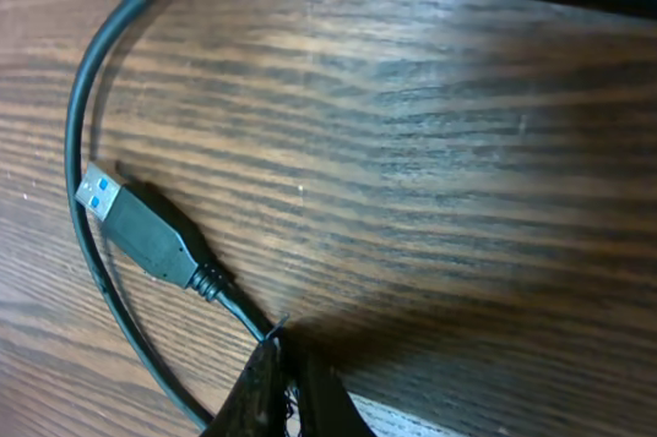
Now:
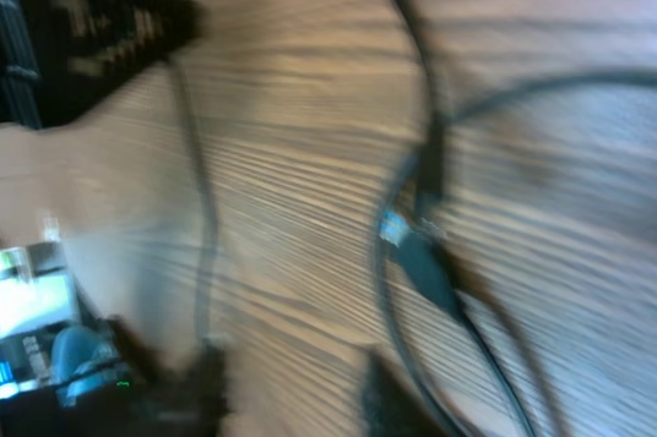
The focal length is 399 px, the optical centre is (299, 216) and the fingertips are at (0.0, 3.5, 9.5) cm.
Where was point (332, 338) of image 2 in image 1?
[73, 344]
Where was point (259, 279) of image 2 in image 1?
out of view
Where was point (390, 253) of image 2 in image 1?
[100, 229]
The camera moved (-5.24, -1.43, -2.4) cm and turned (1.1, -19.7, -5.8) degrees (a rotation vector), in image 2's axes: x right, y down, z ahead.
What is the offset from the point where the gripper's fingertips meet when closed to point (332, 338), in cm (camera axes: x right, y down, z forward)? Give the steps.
Match in image 1: (73, 344)
Lens distortion: small
With the camera's turn undone = (73, 344) rotated by (-1.1, 19.7, 5.8) degrees = (219, 322)
Disparity in x = 219 - 332 = -113 px
Pixels from centre = 219 - 299 = -80 px
Depth = (focal length × move right - pixels from centre × move ahead) / disparity = (399 × (-5.24) - (-80) × (-2.4)) / (-113) = (-2090.76 - 192) / (-113) = -2282.76 / (-113) = 20.2 cm
Right of the camera = (x - centre x) × depth / focal length = (332 - 299) × 20.2 / 399 = 1.7 cm
Down from the camera = (y - centre y) × depth / focal length = (338 - 216) × 20.2 / 399 = 6.2 cm
Offset = (right, down, depth) - fingertips = (1.7, 6.2, 20.2) - (0.0, 3.5, 9.5) = (1.7, 2.7, 10.7) cm
If I closed now, would that point be between the fingertips? no
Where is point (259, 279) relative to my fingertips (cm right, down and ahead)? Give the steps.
Match in image 1: out of view, so can't triangulate
Depth ≈ 24.1 cm
Right of the camera = (x - centre x) × depth / focal length = (259 - 299) × 24.1 / 399 = -2.4 cm
Down from the camera = (y - centre y) × depth / focal length = (279 - 216) × 24.1 / 399 = 3.8 cm
Offset = (right, down, depth) - fingertips = (-2.4, 3.8, 24.1) - (0.0, 3.5, 9.5) = (-2.4, 0.3, 14.6) cm
If I closed now, would that point be between the fingertips? no
